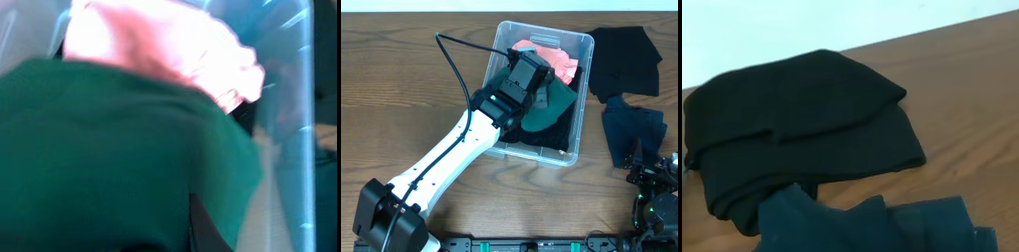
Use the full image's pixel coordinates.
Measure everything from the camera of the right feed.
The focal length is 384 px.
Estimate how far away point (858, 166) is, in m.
0.34
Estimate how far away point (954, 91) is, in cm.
45.3
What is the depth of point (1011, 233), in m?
0.28
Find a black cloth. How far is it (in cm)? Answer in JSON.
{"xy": [796, 122], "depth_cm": 37.5}
